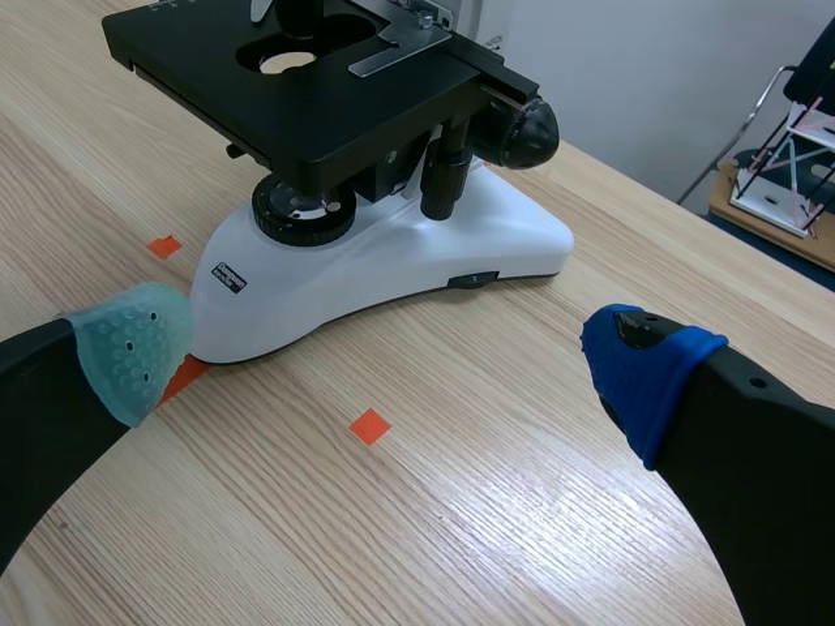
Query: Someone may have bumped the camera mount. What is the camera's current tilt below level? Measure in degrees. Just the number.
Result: 53
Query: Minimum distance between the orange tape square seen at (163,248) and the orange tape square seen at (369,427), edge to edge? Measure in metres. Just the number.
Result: 0.20
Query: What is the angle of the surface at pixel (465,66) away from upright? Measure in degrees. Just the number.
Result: 87
